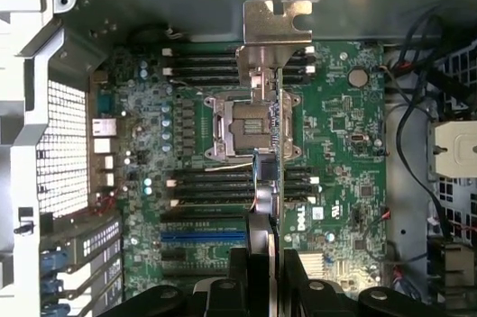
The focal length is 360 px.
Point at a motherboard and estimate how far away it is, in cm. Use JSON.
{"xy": [185, 133], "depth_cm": 37.5}
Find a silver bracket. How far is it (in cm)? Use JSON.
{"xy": [467, 149], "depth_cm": 30.2}
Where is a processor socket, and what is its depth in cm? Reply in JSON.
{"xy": [244, 126], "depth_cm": 37.7}
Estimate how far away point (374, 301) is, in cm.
10.3
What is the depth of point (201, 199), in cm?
37.7
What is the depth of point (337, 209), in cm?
38.3
